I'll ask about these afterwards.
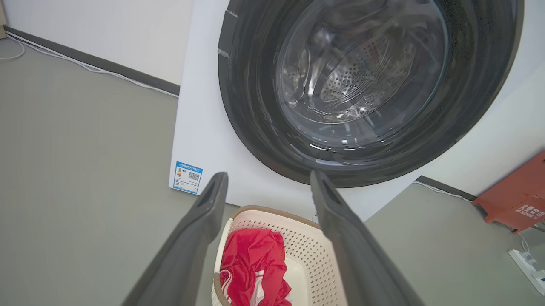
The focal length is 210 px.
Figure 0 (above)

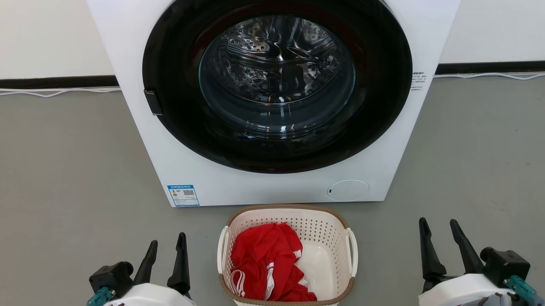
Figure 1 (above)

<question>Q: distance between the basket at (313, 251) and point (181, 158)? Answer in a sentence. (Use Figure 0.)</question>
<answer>Measured in 3D, the distance from the basket at (313, 251) to point (181, 158) is 16.7 inches.</answer>
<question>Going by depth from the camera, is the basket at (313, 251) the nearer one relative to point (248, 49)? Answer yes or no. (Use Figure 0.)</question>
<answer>no</answer>
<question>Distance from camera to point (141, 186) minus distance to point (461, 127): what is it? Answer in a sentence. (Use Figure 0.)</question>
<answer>Behind point (461, 127), at a greater camera distance, sits point (141, 186), by 7.5 inches.</answer>
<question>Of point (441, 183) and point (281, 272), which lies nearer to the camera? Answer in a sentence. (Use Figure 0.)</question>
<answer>Measured from the camera, the closer of point (441, 183) and point (281, 272) is point (281, 272).</answer>
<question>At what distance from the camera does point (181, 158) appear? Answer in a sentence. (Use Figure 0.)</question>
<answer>The z-distance from the camera to point (181, 158) is 20.3 inches.</answer>
